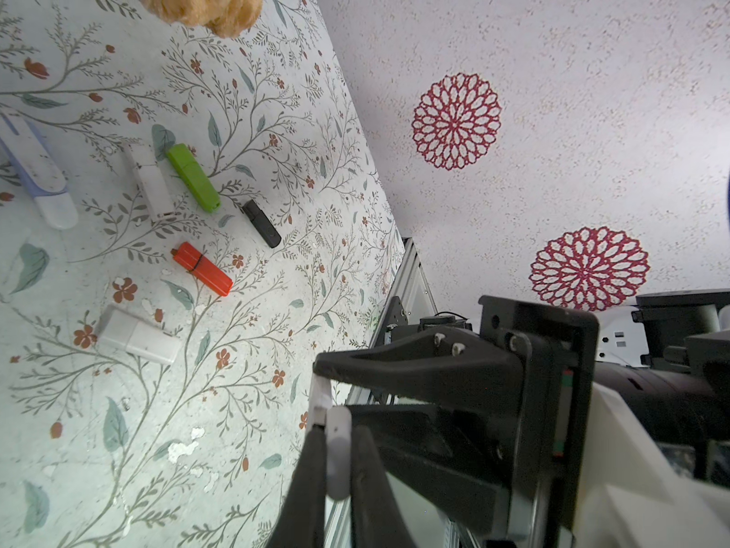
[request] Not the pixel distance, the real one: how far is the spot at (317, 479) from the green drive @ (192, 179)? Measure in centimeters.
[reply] Around 27.5 centimeters, point to point.
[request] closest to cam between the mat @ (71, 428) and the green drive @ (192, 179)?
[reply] That's the mat.
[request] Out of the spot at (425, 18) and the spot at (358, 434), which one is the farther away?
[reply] Farther: the spot at (425, 18)
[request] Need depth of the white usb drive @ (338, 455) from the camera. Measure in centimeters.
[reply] Around 7.8 centimeters.
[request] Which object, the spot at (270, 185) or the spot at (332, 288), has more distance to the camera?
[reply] The spot at (332, 288) is deeper.
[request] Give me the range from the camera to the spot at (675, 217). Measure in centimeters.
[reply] It's about 65.8 centimeters away.
